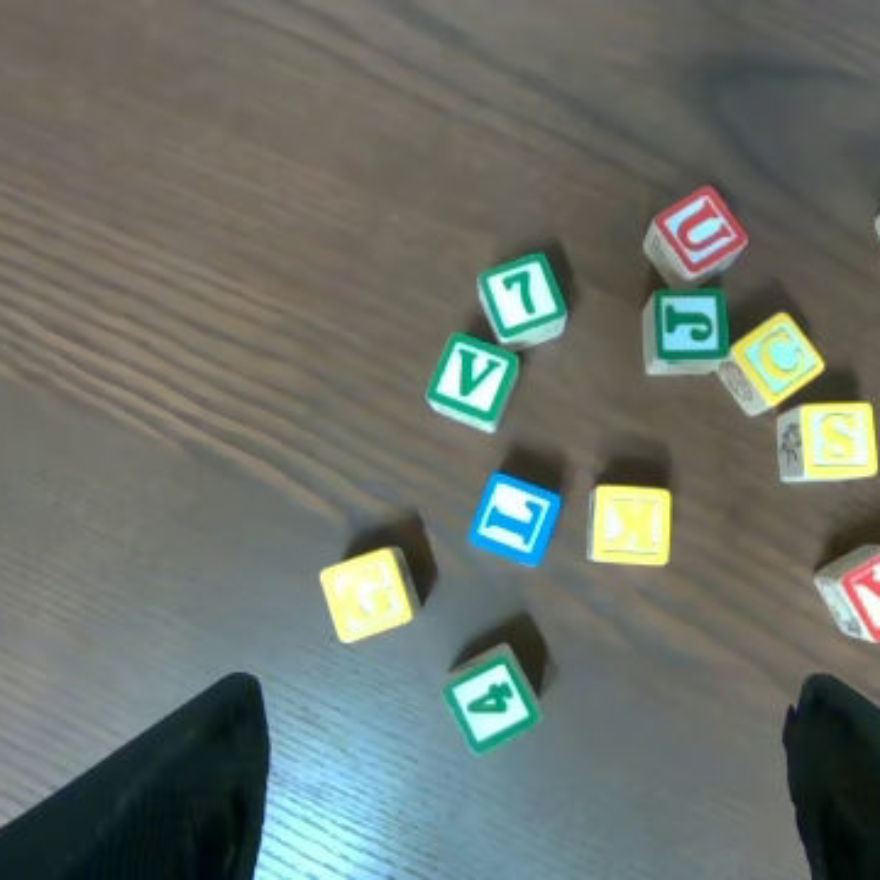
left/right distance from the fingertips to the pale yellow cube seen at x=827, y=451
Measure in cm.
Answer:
12.4 to the right
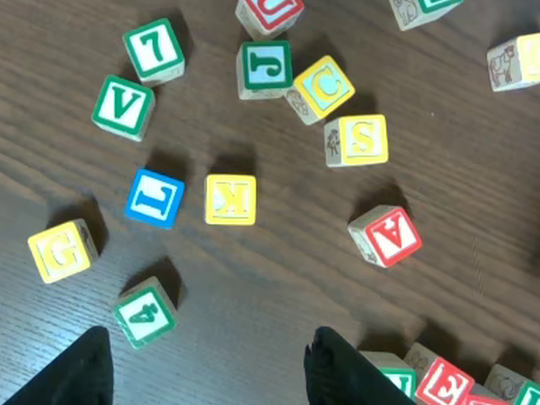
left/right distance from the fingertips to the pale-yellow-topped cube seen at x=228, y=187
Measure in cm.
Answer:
1.4 to the right
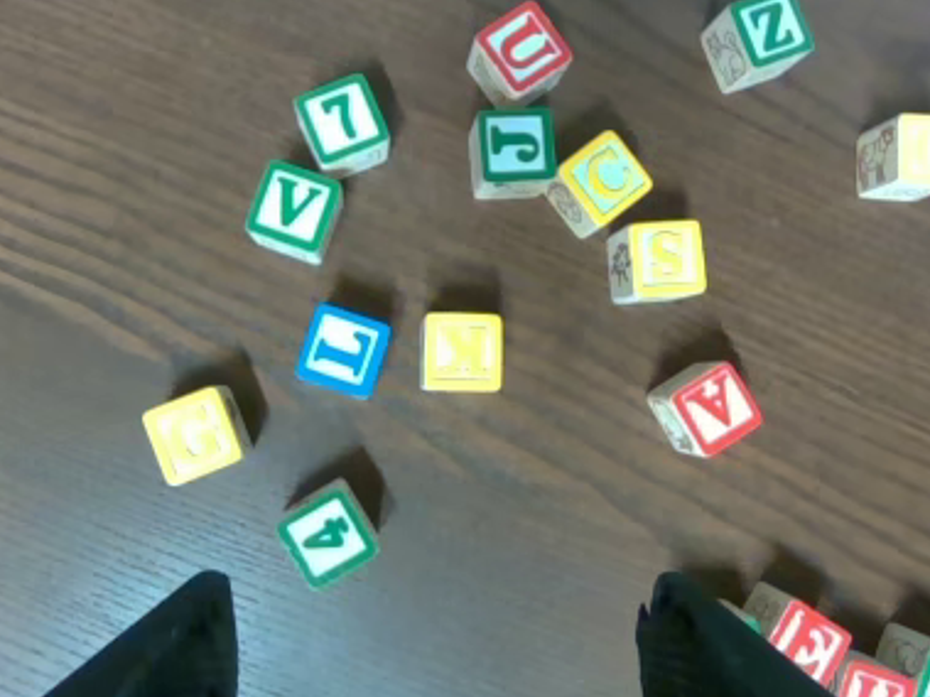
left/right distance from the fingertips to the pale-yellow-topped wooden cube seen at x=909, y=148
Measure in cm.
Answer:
20.1 to the right
